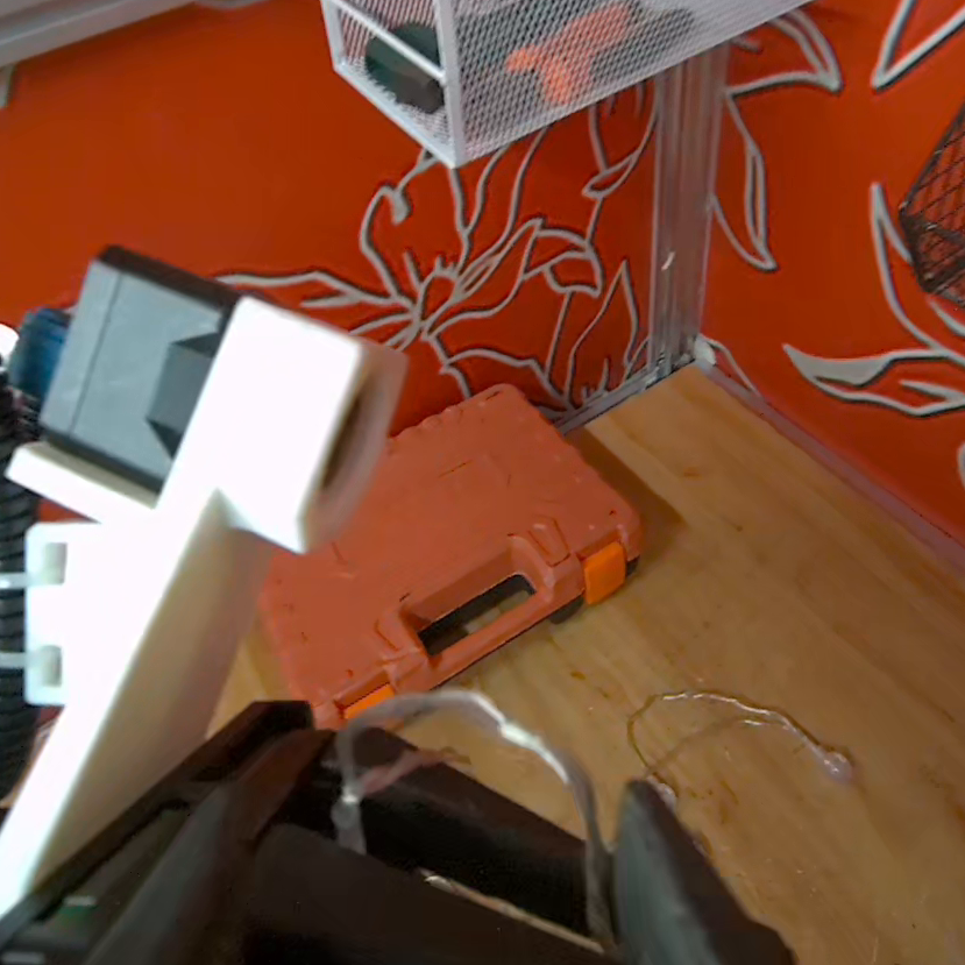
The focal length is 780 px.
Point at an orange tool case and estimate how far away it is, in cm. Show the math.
Pixel: (487, 539)
Edges: (269, 637), (591, 469)
Apparent size = sqrt((591 - 269)**2 + (637 - 469)**2) = 363 px
Physical size ~ 26.1 cm
Depth = focal length * physical size / apparent size = 780 * 26.1 / 363 = 56.1 cm
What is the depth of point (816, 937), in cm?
42.0
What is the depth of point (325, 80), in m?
0.489
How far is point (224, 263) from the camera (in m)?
0.516
